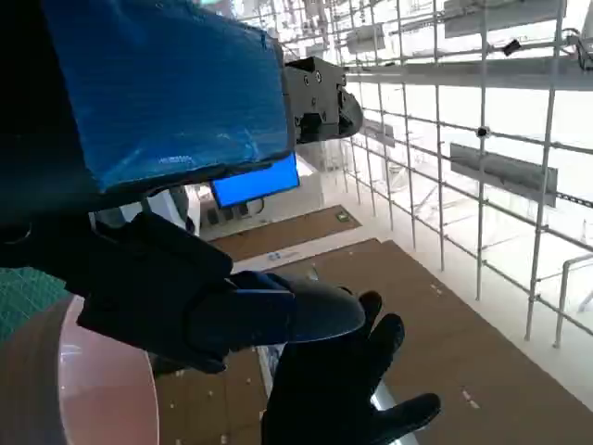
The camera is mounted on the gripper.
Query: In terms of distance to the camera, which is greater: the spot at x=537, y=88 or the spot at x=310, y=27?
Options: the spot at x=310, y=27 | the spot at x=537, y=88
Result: the spot at x=310, y=27
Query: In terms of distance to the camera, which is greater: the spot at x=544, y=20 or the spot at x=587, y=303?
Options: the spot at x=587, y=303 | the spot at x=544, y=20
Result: the spot at x=587, y=303
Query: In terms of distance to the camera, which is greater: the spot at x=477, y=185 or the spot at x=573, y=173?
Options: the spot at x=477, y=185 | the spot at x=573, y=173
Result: the spot at x=477, y=185
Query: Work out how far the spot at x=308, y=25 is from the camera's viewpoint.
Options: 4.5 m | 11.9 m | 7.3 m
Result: 4.5 m
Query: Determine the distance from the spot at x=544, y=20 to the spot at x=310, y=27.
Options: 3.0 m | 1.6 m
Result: 3.0 m
